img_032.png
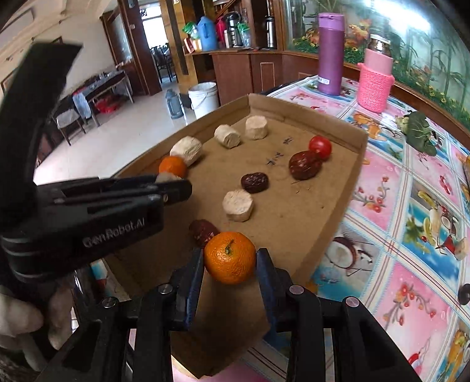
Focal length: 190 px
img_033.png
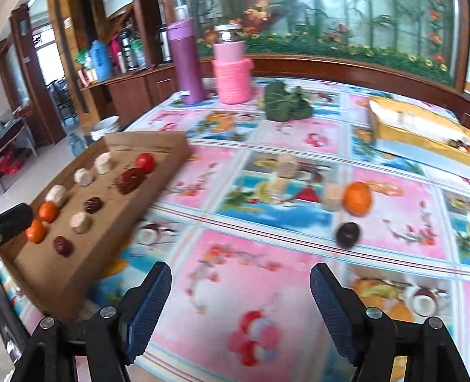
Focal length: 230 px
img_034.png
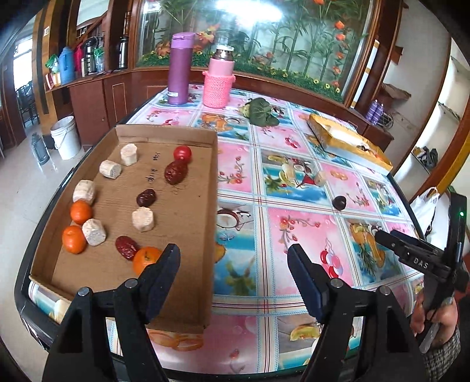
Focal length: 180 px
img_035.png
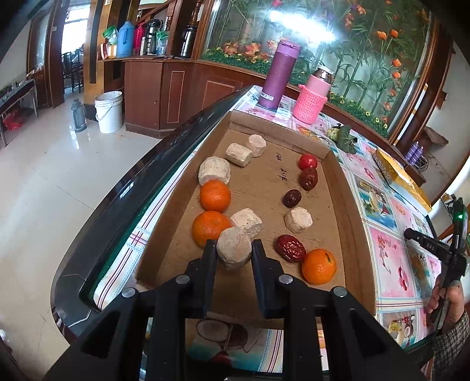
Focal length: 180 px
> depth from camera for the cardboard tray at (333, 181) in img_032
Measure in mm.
Roughly 194 millimetres from the viewpoint.
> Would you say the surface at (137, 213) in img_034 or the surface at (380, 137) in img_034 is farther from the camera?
The surface at (380, 137) in img_034 is further away.
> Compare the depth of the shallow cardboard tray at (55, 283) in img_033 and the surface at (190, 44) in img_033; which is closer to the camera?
The shallow cardboard tray at (55, 283) in img_033, I think.
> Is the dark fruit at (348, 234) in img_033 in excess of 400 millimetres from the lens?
No.
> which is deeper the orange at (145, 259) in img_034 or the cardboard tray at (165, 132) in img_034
The cardboard tray is the farther one.
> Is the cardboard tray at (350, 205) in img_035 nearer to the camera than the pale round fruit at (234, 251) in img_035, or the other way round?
The pale round fruit is nearer the lens.
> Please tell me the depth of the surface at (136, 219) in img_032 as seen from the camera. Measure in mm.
Its depth is about 71 millimetres.
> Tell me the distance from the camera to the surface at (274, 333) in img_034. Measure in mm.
142 millimetres, roughly.
